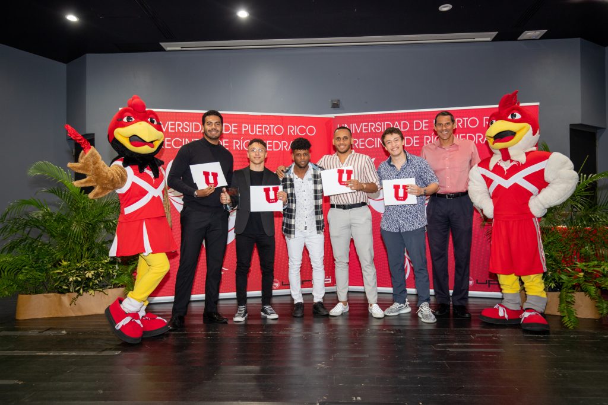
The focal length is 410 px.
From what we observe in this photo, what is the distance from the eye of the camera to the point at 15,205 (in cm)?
466

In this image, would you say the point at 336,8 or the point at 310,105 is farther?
the point at 310,105

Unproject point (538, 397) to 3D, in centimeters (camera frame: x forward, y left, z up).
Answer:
(234, -132, -110)

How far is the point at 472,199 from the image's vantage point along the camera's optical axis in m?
3.94

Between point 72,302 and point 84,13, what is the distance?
391 centimetres

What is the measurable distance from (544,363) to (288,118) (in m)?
3.76

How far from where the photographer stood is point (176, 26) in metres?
6.02

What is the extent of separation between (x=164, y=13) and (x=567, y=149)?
251 inches

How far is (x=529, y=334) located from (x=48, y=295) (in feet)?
15.2

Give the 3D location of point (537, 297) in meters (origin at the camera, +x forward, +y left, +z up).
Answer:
(3.71, -2.10, -0.85)

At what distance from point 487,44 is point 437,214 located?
4060mm

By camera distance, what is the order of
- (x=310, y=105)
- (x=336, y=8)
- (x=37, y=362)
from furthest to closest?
(x=310, y=105) → (x=336, y=8) → (x=37, y=362)

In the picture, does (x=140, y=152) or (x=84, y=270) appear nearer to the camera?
(x=140, y=152)

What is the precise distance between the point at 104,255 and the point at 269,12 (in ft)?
12.4

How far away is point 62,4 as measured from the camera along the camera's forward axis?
5.40 meters

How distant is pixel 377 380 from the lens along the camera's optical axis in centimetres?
257

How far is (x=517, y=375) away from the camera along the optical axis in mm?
2654

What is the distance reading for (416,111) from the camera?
520 cm

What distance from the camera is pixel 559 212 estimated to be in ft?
13.8

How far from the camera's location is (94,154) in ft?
10.3

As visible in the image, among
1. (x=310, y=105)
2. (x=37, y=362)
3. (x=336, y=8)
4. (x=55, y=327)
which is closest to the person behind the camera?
(x=37, y=362)

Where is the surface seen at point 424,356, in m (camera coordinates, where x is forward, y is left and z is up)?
(3.00, -0.88, -1.11)
